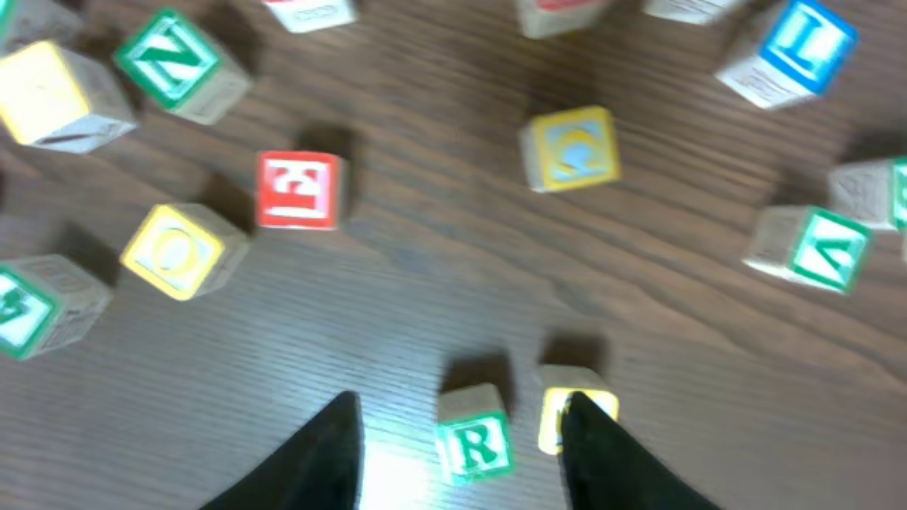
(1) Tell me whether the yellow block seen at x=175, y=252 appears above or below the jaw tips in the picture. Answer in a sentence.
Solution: The yellow block seen at x=175, y=252 appears above the jaw tips in the picture.
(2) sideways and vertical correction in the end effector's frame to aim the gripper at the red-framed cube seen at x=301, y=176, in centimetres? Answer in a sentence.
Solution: It's 6.1 centimetres left and 2.0 centimetres up in the gripper's frame.
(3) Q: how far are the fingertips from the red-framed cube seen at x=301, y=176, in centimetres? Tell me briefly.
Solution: 12.4 centimetres from the fingertips.
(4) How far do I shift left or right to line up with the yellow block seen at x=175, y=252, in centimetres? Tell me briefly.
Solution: Just about 11.2 centimetres left.
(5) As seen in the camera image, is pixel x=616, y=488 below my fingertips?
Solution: Yes.
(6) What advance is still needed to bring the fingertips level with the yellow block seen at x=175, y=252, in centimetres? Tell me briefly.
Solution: Roughly 9.3 centimetres ahead of the tips.
